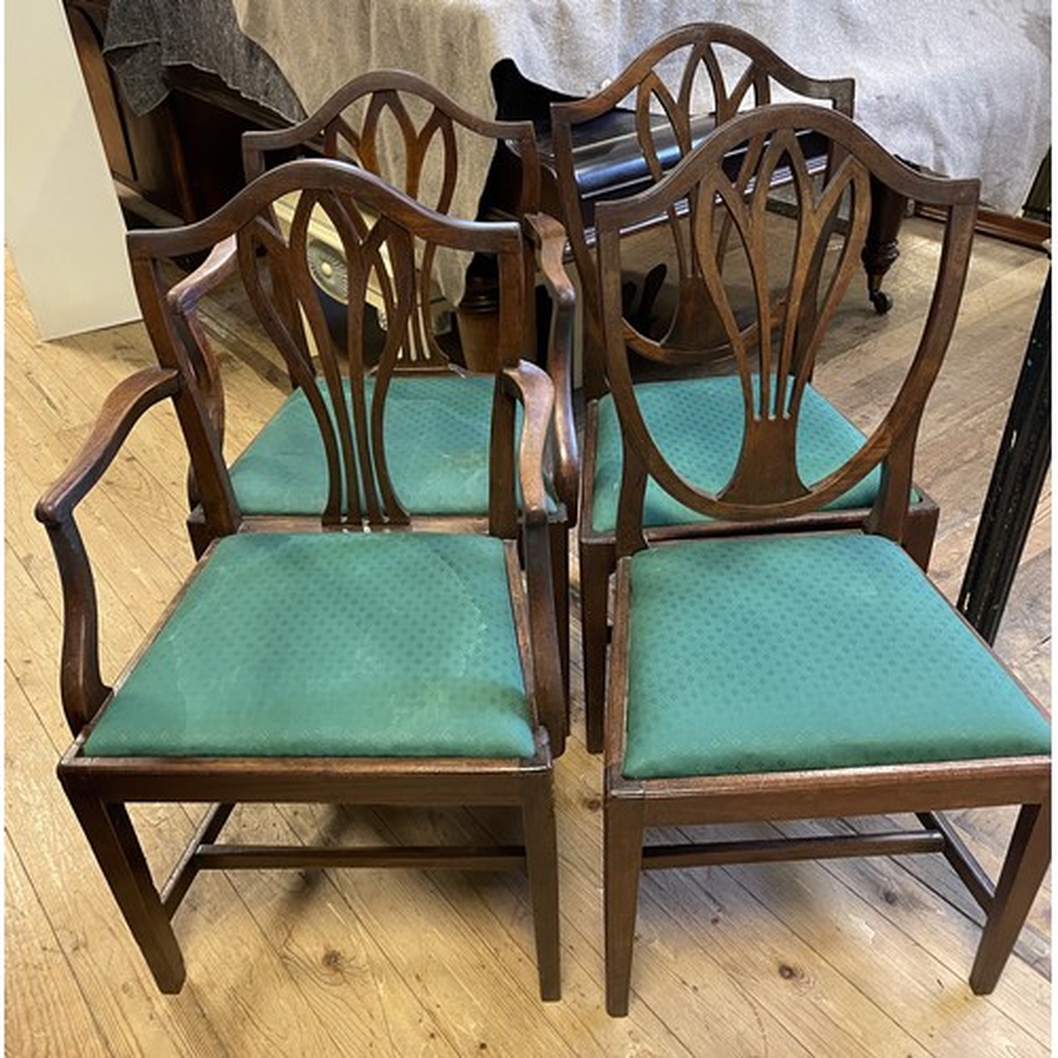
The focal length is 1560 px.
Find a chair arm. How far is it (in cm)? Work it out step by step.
Position in the image: (70, 542)
Endpoints: (70, 728), (117, 386)
Span in the image = √((117 − 70)² + (728 − 386)²) = 345 px
Real span ≈ 37.0 cm
Distance from the camera = focal length × real span / span in the image = 1560 × 37.0 / 345 = 167.3 cm
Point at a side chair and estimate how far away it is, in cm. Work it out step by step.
Position in the image: (775, 599)
Endpoints: (756, 111), (978, 993)
Span in the image = √((978 − 756)² + (993 − 111)²) = 910 px
Real span ≈ 99.6 cm
Distance from the camera = focal length × real span / span in the image = 1560 × 99.6 / 910 = 170.7 cm
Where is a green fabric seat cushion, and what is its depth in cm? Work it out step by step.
Position in the image: (331, 652)
Endpoints: (119, 686), (513, 631)
Span in the image = √((513 − 119)² + (686 − 631)²) = 398 px
Real span ≈ 43.2 cm
Distance from the camera = focal length × real span / span in the image = 1560 × 43.2 / 398 = 169.3 cm
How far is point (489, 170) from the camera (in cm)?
231.5
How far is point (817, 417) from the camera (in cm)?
204.3
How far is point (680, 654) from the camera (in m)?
1.69
